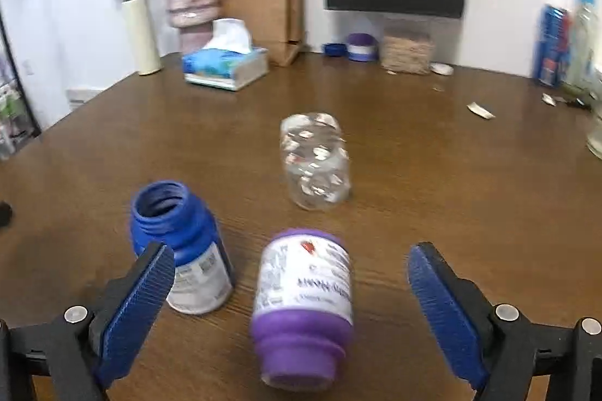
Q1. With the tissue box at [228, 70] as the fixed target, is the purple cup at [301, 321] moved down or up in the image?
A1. Up.

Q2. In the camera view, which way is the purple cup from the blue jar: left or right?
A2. Right.

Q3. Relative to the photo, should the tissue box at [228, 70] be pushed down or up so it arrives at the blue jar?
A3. Down.

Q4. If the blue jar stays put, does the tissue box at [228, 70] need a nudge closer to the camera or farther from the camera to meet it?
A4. Closer.

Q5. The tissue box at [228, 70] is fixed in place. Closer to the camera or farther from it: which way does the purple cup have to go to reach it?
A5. Farther.

